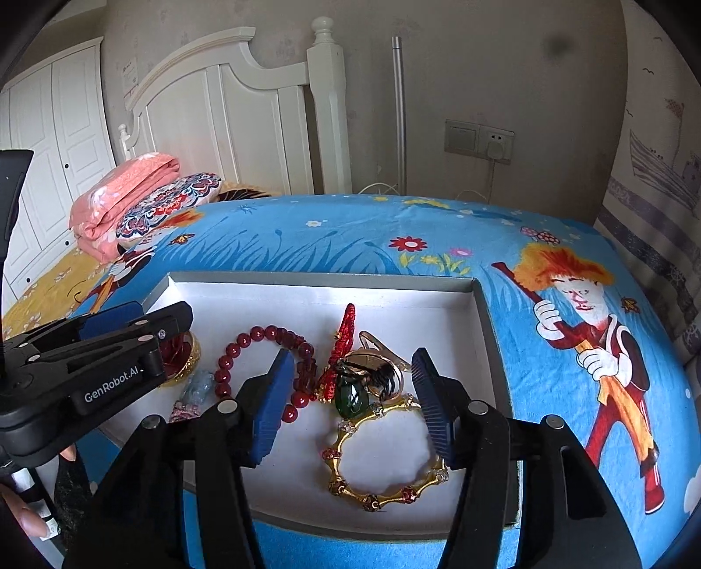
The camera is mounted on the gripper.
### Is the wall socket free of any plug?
No, a plug is in it.

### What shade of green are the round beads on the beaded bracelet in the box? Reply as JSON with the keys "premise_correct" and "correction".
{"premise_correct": false, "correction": "The round beads are dark red, not green."}

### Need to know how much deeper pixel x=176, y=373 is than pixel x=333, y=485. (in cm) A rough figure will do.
5

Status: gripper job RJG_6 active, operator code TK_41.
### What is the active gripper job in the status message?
RJG_6

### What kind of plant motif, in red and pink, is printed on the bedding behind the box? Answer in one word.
Flowers

